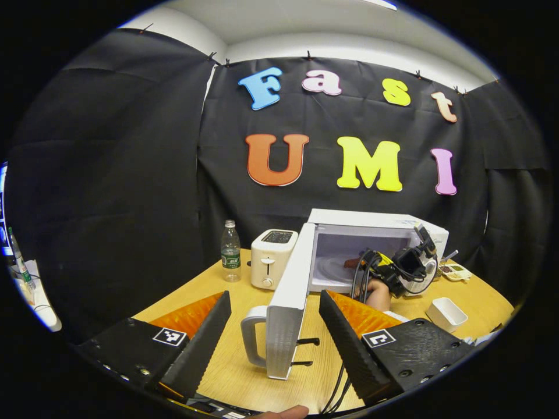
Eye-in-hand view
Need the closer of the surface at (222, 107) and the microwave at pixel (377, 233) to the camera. the microwave at pixel (377, 233)
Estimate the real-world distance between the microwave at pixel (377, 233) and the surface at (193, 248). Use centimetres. roughly 79.2 cm
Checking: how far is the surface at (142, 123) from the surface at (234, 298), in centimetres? roughly 79.5 cm
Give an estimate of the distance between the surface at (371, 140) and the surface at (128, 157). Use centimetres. roughly 109.1 cm
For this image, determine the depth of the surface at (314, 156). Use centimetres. roughly 84.5 cm
